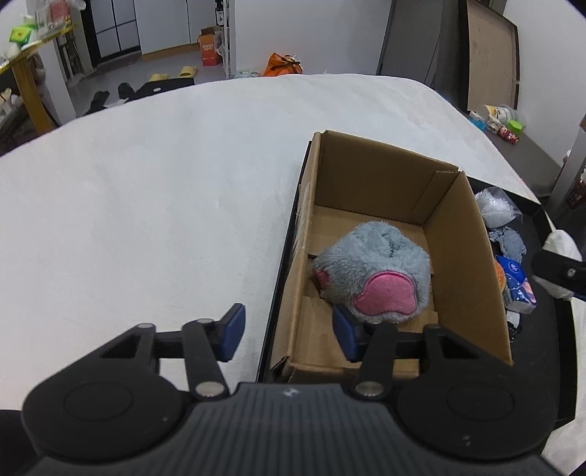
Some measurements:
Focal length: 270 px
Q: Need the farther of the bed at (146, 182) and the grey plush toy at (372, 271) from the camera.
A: The bed
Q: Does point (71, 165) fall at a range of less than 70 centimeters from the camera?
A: Yes
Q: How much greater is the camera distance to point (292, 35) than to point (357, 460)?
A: 106.5 centimeters
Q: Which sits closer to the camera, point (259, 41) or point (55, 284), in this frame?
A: Point (55, 284)
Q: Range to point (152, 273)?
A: 24.5 centimeters
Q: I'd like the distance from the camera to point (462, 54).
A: 51.6 centimeters
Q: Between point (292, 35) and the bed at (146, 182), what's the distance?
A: 127.6 centimeters
